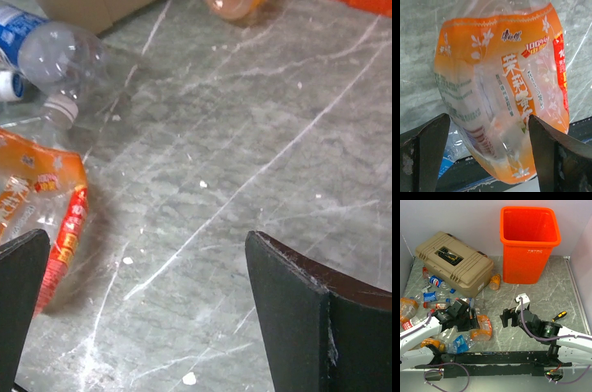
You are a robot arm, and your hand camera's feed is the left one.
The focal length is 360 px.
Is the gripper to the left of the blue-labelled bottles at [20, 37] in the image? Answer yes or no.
No

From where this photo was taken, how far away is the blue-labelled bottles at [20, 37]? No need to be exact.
319 mm

